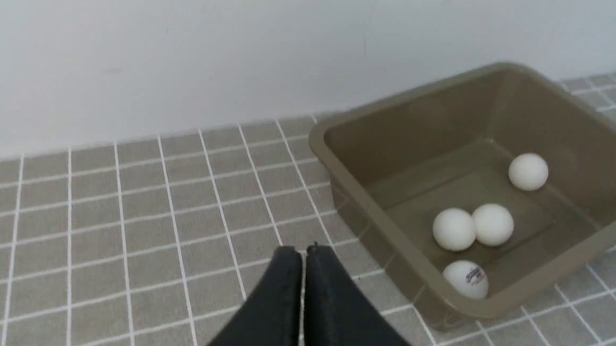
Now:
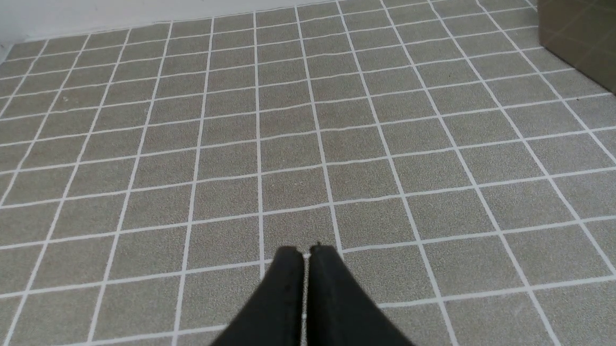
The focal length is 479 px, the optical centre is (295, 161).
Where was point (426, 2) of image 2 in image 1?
[243, 146]
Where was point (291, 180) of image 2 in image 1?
out of view
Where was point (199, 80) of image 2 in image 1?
[0, 260]
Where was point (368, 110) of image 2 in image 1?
[180, 299]
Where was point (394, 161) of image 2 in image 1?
out of view
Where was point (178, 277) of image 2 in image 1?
out of view
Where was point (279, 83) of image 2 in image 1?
[90, 263]
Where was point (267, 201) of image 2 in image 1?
out of view
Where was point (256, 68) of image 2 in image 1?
[66, 240]
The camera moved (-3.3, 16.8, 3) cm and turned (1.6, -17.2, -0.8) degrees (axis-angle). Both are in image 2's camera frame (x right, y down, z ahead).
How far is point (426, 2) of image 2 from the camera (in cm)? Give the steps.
Match in image 1: (243, 146)
Lens distortion: small
Corrected for the turn = (243, 146) rotated by (-1.6, 17.2, 0.8) degrees = (388, 160)
Disparity in y = 160 - 2 = 158 px
Pixels from centre = 160 - 161 = -1 px
Depth = (focal length * move down - pixels from centre * move ahead) / disparity = (479 * 16.8 - (-1) * 3) / 158 = (8047.2 - (-3)) / 158 = 8050.2 / 158 = 51.0 cm
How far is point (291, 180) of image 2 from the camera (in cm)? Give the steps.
Match in image 1: out of view, so can't triangulate
Estimated depth ≈ 33.1 cm
